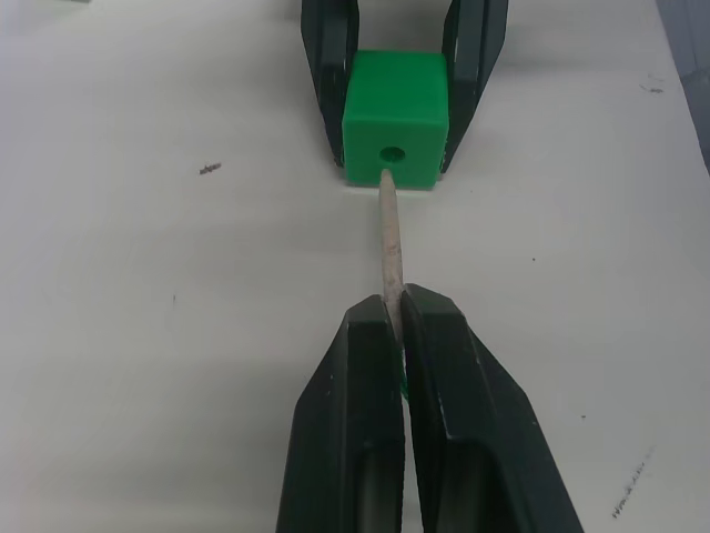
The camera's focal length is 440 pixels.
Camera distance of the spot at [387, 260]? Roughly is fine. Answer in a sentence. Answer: The spot at [387, 260] is at a depth of 12 centimetres.
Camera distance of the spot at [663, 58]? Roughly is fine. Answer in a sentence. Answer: The spot at [663, 58] is at a depth of 16 centimetres.
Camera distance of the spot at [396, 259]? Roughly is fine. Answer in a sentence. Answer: The spot at [396, 259] is at a depth of 12 centimetres.
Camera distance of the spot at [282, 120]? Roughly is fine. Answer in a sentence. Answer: The spot at [282, 120] is at a depth of 16 centimetres.
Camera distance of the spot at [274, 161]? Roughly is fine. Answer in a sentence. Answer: The spot at [274, 161] is at a depth of 15 centimetres.
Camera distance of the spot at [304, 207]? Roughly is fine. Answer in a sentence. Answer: The spot at [304, 207] is at a depth of 14 centimetres.
